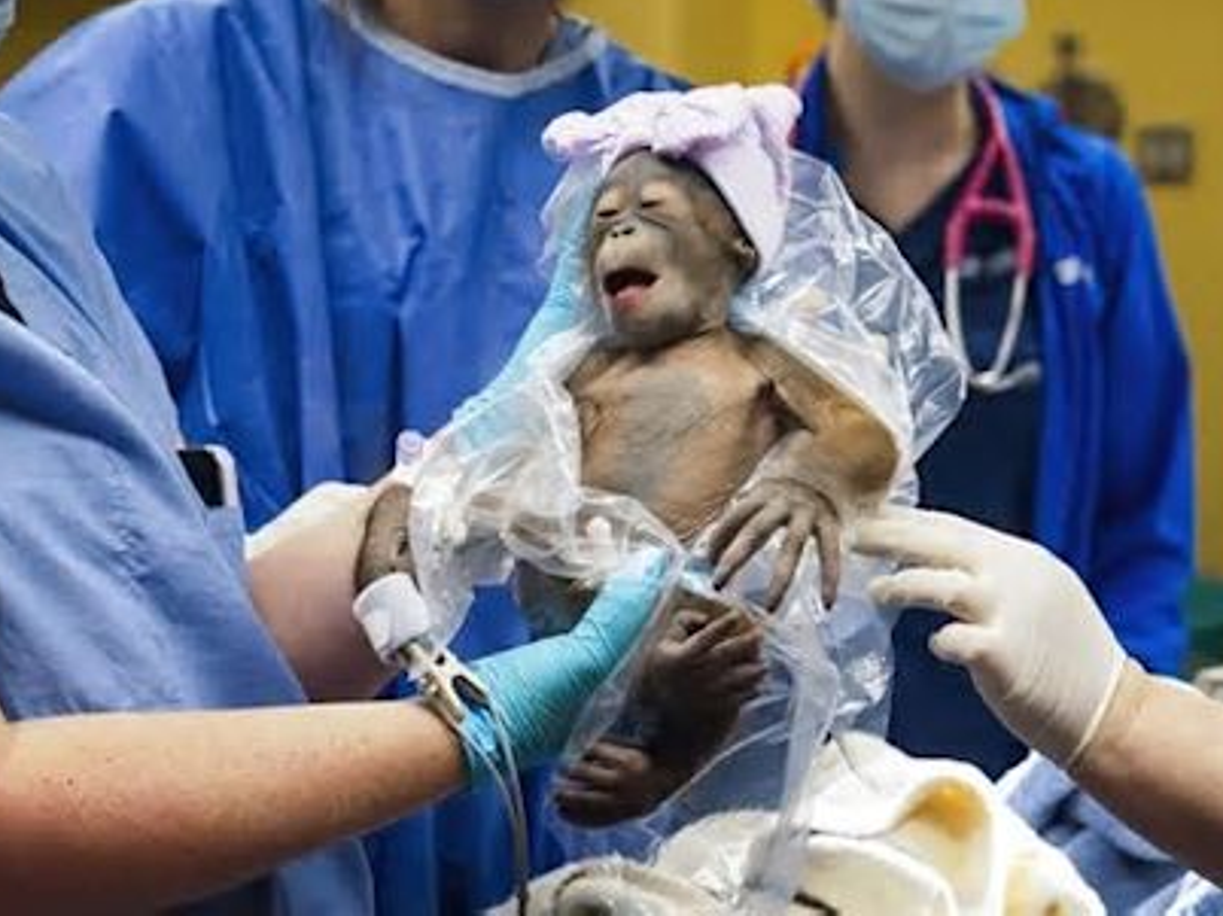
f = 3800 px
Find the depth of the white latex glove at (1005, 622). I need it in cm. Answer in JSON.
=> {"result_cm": 199.7}
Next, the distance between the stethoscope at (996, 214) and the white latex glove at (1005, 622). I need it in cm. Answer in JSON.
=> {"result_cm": 93.9}
